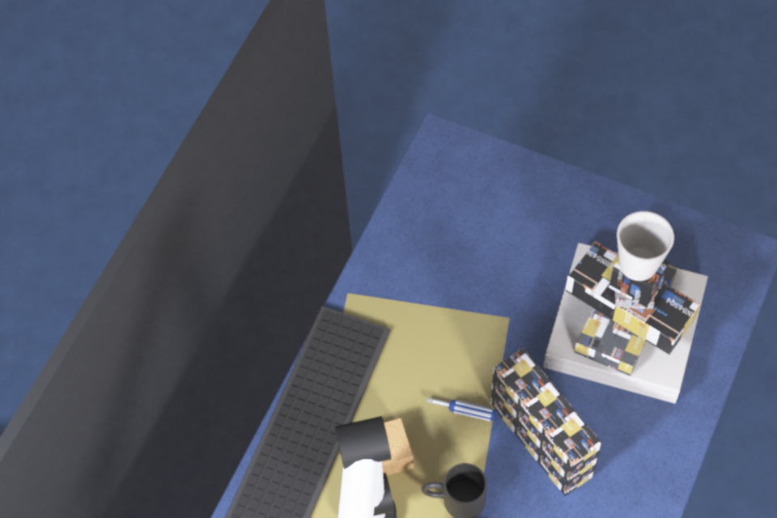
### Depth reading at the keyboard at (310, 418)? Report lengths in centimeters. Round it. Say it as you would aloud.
Two hundred fifty centimetres

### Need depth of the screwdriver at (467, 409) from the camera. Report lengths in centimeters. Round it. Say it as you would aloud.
Two hundred forty-nine centimetres

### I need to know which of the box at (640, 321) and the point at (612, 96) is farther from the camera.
The point at (612, 96)

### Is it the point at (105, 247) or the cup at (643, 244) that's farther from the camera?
The point at (105, 247)

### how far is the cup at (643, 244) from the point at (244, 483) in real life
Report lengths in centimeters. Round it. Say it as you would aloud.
Seventy-six centimetres

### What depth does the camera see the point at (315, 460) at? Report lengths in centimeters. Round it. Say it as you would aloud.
Two hundred forty-six centimetres

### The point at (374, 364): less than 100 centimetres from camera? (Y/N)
N

